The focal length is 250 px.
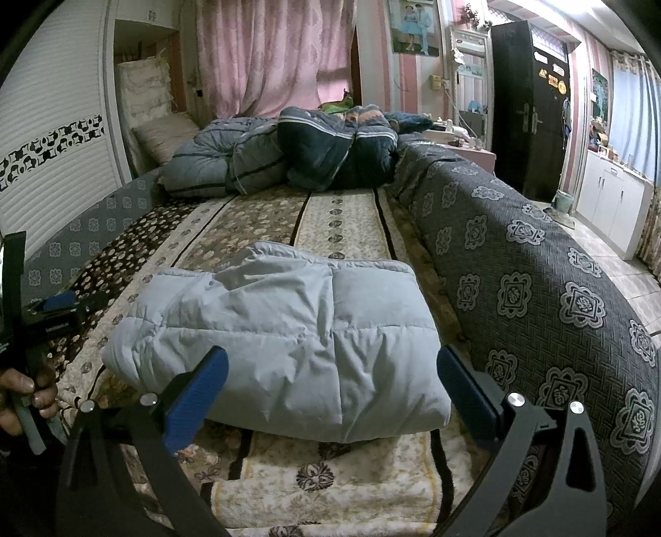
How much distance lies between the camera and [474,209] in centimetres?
45.3

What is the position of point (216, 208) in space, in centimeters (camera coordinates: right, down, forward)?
(-55.0, -30.6, 111.4)

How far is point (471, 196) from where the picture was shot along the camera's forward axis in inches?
18.62

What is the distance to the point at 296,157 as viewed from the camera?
108.0 centimetres

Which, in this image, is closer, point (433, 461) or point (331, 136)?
point (433, 461)

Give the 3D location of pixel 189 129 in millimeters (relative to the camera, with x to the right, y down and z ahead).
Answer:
(-1211, -1220, 1674)

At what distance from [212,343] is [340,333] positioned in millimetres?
171

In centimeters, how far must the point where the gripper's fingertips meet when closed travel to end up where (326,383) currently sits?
17.4

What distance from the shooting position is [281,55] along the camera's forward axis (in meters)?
1.461

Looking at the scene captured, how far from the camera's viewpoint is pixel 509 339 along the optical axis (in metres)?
0.297

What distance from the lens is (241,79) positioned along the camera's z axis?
1.595m

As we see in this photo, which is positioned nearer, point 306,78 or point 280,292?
point 280,292

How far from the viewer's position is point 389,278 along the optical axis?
38.3cm

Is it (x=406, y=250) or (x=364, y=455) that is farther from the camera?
(x=406, y=250)

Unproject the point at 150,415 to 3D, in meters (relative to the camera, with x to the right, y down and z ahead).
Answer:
(-0.057, 0.046, 0.056)

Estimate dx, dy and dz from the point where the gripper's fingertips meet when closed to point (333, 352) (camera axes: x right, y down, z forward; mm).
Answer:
(3, 60, 164)

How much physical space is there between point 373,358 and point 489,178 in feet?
1.862

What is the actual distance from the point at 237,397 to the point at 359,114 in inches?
64.29

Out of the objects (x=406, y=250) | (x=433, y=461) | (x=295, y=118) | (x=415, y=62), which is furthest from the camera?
(x=415, y=62)

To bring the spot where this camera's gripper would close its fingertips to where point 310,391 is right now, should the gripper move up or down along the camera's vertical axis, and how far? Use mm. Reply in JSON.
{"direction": "down", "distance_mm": 103}

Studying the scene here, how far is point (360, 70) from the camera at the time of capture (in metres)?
1.557

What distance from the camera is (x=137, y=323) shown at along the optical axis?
0.346m

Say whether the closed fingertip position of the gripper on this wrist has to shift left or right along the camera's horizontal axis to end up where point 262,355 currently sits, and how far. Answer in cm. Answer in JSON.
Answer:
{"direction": "left", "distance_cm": 8.5}

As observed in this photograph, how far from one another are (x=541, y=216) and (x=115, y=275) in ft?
4.350

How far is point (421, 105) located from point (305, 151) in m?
1.419

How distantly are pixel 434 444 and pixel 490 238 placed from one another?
35.3cm

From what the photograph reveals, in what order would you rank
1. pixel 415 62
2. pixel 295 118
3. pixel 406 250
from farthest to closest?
pixel 415 62 > pixel 295 118 > pixel 406 250
